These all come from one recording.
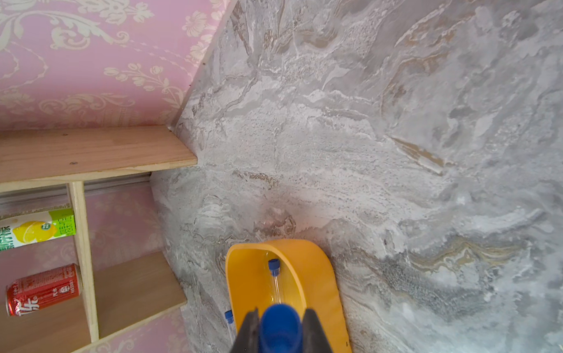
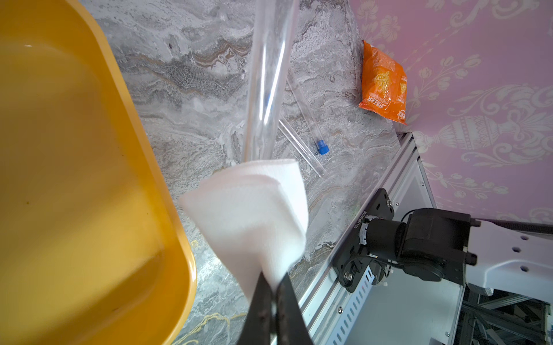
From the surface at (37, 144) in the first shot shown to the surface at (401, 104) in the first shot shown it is 604 mm.
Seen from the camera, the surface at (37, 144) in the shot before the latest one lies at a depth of 494 mm.
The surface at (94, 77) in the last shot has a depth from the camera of 165 mm.
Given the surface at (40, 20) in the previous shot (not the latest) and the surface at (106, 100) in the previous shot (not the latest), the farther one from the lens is the surface at (106, 100) in the previous shot (not the latest).
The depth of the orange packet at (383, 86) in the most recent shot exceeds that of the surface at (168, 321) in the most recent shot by 223 mm.
